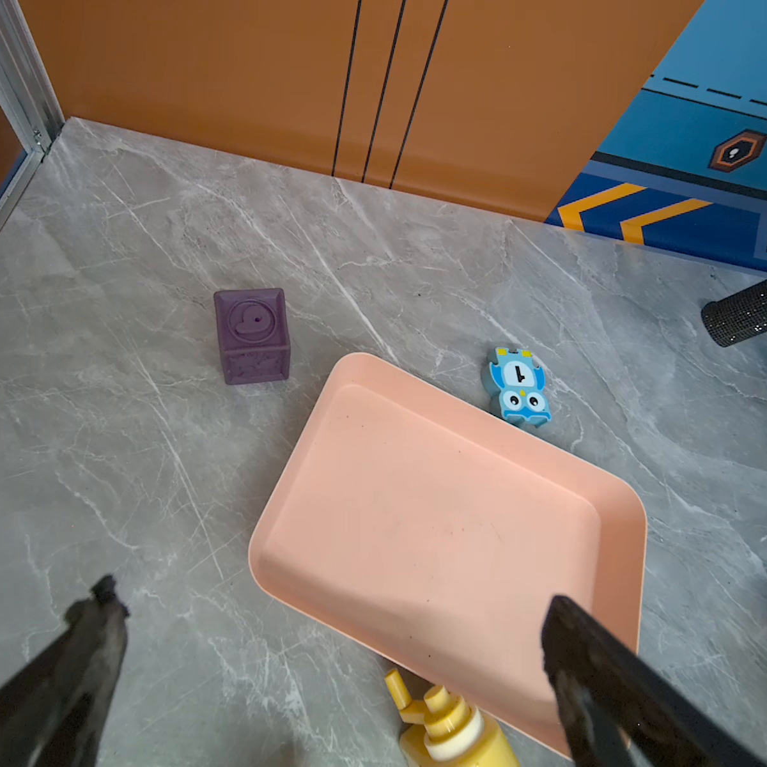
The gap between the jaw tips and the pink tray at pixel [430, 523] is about 0.27 meters.
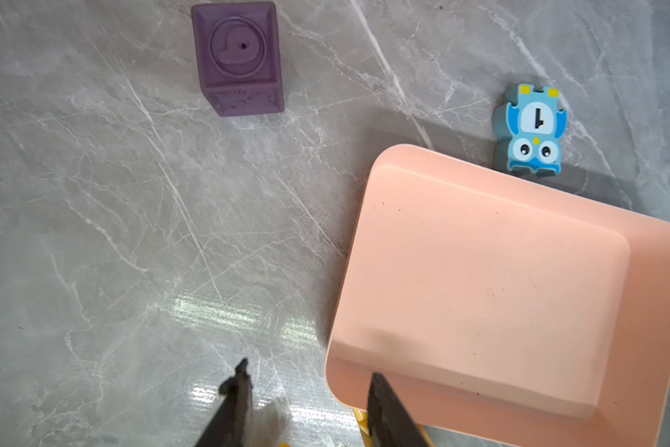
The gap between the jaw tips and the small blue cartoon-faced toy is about 0.27 meters.
